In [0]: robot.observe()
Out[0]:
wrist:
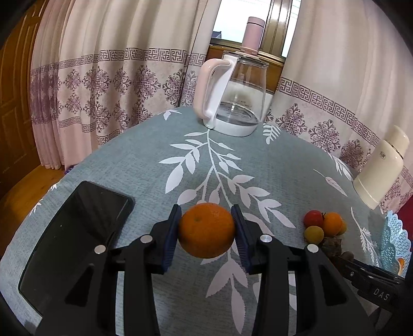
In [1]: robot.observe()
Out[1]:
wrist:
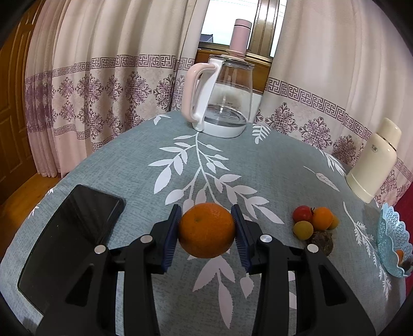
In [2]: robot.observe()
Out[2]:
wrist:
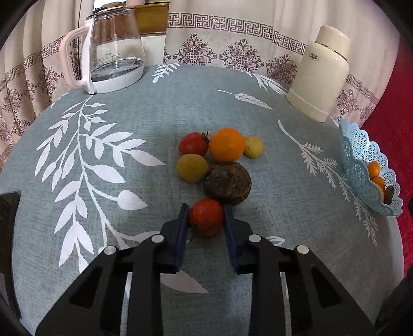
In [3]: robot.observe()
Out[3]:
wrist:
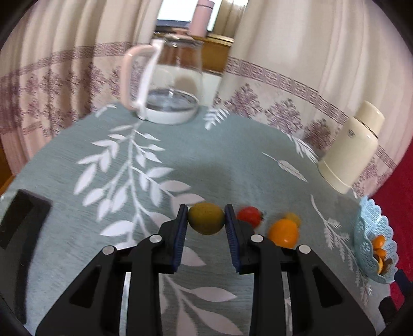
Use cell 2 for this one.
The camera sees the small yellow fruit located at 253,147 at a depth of 0.166 m.
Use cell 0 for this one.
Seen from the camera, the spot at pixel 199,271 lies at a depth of 0.121 m.
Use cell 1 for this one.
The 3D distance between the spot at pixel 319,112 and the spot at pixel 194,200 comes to 0.543 m.
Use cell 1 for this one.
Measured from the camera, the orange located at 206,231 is 0.089 m away.
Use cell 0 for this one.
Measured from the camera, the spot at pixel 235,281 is 0.118 m away.
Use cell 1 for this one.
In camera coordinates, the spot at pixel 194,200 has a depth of 0.195 m.
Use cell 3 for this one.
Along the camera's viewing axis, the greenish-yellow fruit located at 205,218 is 0.110 m out.
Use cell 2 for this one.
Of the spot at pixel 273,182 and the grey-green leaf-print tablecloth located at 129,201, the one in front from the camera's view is the grey-green leaf-print tablecloth located at 129,201.
